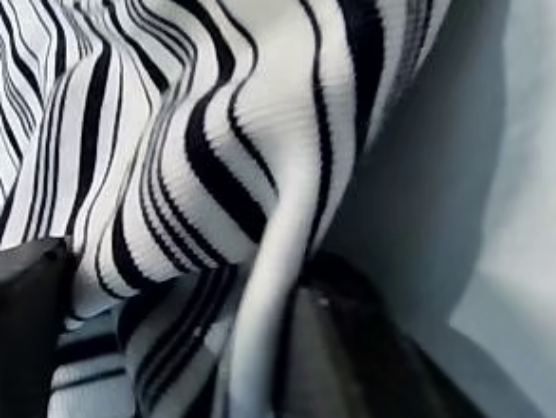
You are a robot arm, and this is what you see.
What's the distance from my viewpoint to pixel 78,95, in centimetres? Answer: 11.8 cm, roughly.
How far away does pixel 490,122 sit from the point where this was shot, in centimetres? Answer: Roughly 8.1 cm from the viewpoint.
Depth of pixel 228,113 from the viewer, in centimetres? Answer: It's about 7.4 cm away.
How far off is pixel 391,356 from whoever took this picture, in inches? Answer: It's about 2.6 in away.
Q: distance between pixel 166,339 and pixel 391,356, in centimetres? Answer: Roughly 4.0 cm in a straight line.
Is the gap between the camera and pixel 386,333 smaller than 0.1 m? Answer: yes
